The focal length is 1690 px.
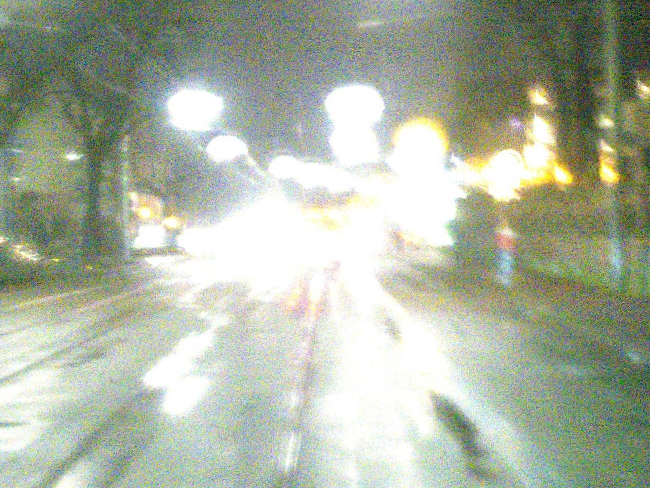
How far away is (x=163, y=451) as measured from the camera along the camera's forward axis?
37.4ft

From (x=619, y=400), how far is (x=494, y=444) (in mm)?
3778

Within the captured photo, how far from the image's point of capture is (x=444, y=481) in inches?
398

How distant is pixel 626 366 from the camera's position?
18658 millimetres

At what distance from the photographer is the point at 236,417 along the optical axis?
43.4 ft

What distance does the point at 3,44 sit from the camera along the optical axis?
46300mm

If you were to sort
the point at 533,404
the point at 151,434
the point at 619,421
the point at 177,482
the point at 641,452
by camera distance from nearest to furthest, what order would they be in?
the point at 177,482, the point at 641,452, the point at 151,434, the point at 619,421, the point at 533,404

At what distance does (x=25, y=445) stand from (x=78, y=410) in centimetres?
195

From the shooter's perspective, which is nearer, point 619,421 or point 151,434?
point 151,434

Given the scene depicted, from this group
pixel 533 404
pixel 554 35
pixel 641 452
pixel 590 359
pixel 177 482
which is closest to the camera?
pixel 177 482

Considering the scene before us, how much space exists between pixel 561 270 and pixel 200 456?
3631cm

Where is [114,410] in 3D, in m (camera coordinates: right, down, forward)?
(-1.81, 1.42, 14.51)

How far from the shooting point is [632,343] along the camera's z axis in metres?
21.3

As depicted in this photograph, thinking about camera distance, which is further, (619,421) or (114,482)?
(619,421)

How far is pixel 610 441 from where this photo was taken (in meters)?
11.9

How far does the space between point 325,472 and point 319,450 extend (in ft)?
3.11

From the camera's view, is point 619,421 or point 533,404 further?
point 533,404

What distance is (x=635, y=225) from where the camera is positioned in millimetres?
35307

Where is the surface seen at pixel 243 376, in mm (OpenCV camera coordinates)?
(-828, 1339, 17087)

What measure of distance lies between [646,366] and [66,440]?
9056 mm

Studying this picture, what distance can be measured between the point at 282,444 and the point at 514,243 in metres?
29.8

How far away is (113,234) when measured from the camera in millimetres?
70008

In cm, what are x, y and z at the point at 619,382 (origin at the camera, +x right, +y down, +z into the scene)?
(289, 135, 1648)
